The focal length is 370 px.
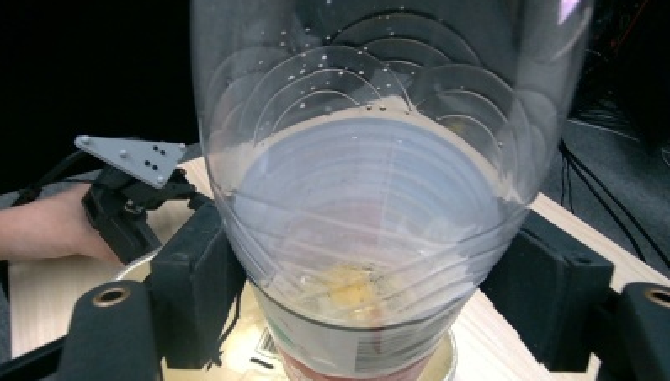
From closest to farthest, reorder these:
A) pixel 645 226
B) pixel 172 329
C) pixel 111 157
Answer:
pixel 172 329 → pixel 111 157 → pixel 645 226

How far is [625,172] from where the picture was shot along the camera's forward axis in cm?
152.5

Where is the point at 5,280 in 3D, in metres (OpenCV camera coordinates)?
(-0.345, 0.094, 0.373)

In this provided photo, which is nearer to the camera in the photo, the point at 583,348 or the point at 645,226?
the point at 583,348

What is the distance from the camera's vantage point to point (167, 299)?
0.215ft

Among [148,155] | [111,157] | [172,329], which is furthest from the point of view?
[148,155]

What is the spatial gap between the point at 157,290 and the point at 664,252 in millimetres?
1635

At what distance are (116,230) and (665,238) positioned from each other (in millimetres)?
1651

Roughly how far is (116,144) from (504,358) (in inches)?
15.29

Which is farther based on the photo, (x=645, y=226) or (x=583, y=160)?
(x=583, y=160)

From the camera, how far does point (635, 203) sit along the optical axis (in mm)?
1399

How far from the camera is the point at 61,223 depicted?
325mm

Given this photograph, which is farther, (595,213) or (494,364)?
(595,213)

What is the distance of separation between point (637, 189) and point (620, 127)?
452 millimetres

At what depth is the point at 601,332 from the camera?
6.8 cm

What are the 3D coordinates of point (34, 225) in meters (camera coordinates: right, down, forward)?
(-0.268, 0.031, 0.318)

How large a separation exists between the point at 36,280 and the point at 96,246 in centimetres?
9.5

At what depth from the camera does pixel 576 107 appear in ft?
5.826

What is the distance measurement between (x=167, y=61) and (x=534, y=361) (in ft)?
1.895

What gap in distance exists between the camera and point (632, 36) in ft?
5.030

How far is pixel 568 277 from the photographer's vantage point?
68 mm

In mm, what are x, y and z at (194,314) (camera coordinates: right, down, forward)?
(-26, 23, 67)

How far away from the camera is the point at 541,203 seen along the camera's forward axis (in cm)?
48.6
